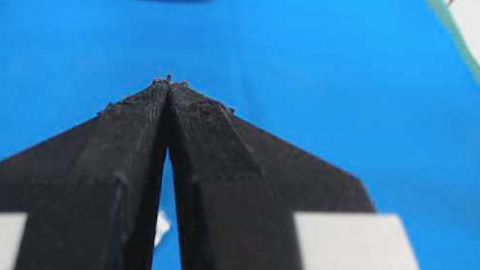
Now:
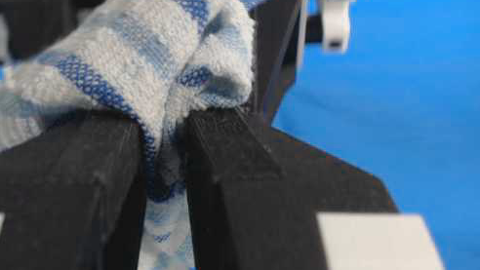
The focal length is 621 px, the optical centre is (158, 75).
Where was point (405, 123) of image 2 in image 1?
[344, 86]
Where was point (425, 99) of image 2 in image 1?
[362, 72]
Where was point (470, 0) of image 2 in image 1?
[405, 10]
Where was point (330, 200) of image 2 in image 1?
on the gripper
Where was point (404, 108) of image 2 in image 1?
[344, 77]
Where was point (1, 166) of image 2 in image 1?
on the gripper
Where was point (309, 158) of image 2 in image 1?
on the gripper
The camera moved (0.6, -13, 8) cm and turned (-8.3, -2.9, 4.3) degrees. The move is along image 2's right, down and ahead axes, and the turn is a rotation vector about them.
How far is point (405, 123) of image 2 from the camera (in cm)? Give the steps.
Match in image 1: (344, 86)
Lens distortion: small
With the camera's turn undone = (344, 86) rotated by (8.3, 2.9, -4.3) degrees = (378, -21)
Parallax in y = -21 − 123 = -144 px
Pixels from centre = -21 − 75 = -96 px
Depth = (focal length × move down − pixels from centre × move ahead) / parallax = (621 × (-13) − (-96) × 8) / (-144) = (-8073 − (-768)) / (-144) = -7305 / (-144) = 50.7 cm
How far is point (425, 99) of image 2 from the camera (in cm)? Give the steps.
Match in image 1: (362, 72)
Lens distortion: small
With the camera's turn undone = (362, 72) rotated by (8.3, 2.9, -4.3) degrees = (396, -37)
Parallax in y = -37 − 99 = -136 px
Pixels from centre = -37 − 75 = -112 px
Depth = (focal length × move down − pixels from centre × move ahead) / parallax = (621 × (-13) − (-112) × 8) / (-136) = (-8073 − (-896)) / (-136) = -7177 / (-136) = 52.8 cm
